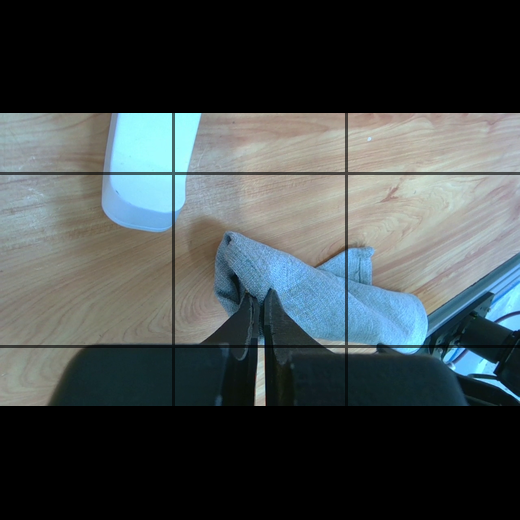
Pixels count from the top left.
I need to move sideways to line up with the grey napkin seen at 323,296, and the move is 41 mm right.
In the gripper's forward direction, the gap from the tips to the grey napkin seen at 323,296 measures 15 mm.
